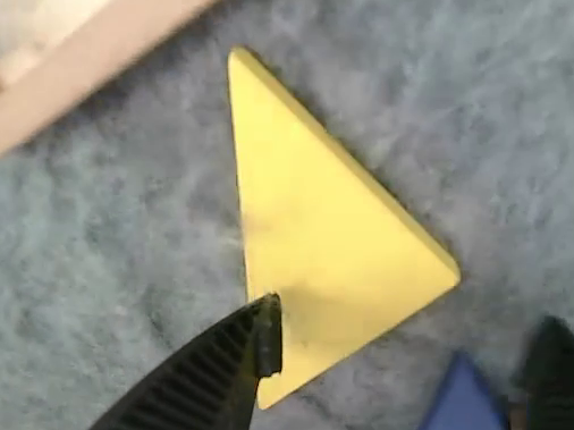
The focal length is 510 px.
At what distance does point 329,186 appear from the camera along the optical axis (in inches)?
4.42

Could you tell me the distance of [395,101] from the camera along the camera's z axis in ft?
0.354

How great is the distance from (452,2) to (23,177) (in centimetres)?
11.0

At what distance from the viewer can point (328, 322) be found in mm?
129

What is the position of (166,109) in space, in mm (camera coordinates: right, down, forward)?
(-27, -24, 119)

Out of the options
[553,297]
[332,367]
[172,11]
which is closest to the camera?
[172,11]

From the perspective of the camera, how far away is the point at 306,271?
0.124 meters

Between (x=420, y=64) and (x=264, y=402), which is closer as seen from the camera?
(x=420, y=64)

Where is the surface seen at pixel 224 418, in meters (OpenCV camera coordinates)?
(-0.011, 0.035, 0.088)

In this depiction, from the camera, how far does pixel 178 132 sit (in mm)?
122

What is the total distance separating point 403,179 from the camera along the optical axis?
11.6 centimetres

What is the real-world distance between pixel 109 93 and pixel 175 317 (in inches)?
2.50

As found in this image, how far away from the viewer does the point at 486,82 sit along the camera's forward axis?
4.03 inches

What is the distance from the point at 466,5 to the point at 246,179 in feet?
0.189

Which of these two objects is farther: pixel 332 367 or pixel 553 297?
pixel 332 367

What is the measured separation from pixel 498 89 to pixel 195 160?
6.9cm

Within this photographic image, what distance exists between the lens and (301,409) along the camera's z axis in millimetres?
155

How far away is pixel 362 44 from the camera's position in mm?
104

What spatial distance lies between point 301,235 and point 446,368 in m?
0.058

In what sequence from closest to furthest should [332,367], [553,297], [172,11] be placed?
[172,11], [553,297], [332,367]

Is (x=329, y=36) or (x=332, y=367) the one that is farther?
(x=332, y=367)

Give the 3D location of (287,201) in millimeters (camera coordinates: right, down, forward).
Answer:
(0, -3, 117)

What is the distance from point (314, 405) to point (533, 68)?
0.110 metres
